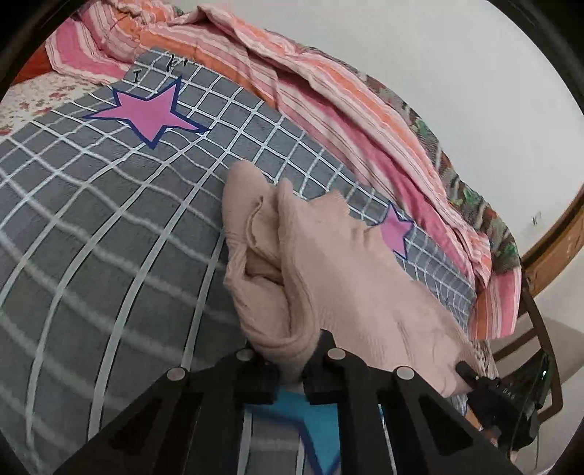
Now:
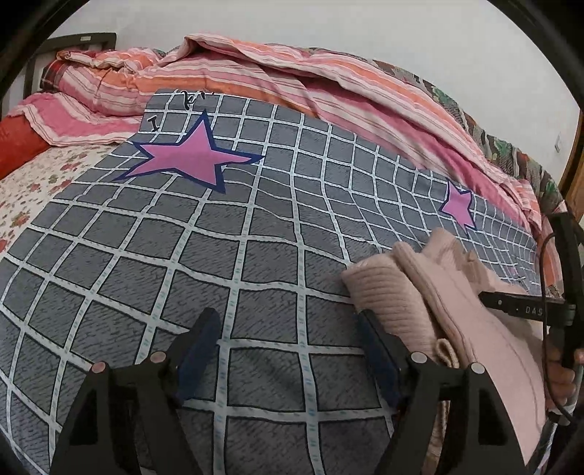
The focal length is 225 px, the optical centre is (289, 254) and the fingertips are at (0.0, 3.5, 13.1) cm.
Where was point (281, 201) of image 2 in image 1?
[196, 168]
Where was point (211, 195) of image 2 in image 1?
[142, 148]
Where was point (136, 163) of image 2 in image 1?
[104, 108]
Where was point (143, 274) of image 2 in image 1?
[63, 189]
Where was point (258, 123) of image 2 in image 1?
[218, 100]
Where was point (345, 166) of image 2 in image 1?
[281, 158]
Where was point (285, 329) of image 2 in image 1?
[136, 256]
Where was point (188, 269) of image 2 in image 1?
[94, 189]
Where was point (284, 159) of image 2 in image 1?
[226, 136]
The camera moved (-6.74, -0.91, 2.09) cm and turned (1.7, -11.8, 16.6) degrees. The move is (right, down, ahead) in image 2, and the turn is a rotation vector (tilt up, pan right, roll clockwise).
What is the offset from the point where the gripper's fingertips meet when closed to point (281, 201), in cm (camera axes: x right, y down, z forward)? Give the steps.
Match in image 1: (196, 168)
Lens distortion: too large to triangulate
Depth by eye ≈ 21.6 cm
Right of the camera = (x - centre x) * depth / focal length = (281 - 289) * 21.6 / 225 = -0.8 cm
Down from the camera = (y - centre y) * depth / focal length = (201 - 254) * 21.6 / 225 = -5.1 cm
From the fingertips = (right, down, depth) - fingertips = (-0.8, -5.1, 21.6) - (0.0, 3.5, 13.1) = (-0.8, -8.6, 8.5) cm
Is that point where the fingertips would close? no
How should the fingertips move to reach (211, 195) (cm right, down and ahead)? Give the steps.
Match in image 1: (142, 148)
Lens distortion: too large to triangulate
Depth by eye ≈ 18.8 cm
Right of the camera ≈ -7.0 cm
Down from the camera ≈ -5.3 cm
From the fingertips = (right, down, depth) - fingertips = (-7.0, -5.3, 18.8) - (0.0, 3.5, 13.1) = (-7.0, -8.8, 5.7) cm
Is that point where the fingertips would close? no
